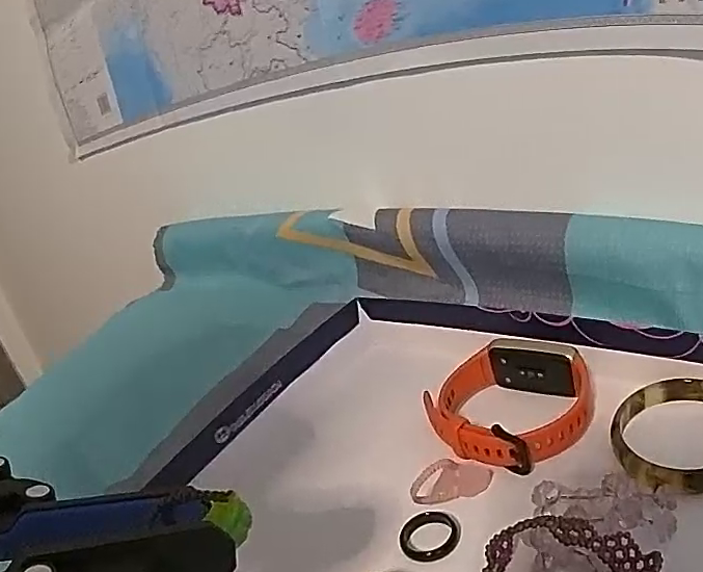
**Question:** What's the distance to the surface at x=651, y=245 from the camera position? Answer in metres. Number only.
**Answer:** 0.308

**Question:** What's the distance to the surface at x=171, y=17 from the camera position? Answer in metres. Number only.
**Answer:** 0.509

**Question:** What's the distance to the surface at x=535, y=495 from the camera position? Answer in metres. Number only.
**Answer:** 0.210

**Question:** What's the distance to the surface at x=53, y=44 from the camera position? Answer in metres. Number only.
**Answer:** 0.668

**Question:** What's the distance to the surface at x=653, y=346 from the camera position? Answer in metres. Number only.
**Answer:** 0.250

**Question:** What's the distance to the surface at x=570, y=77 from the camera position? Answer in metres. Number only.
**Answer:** 0.319

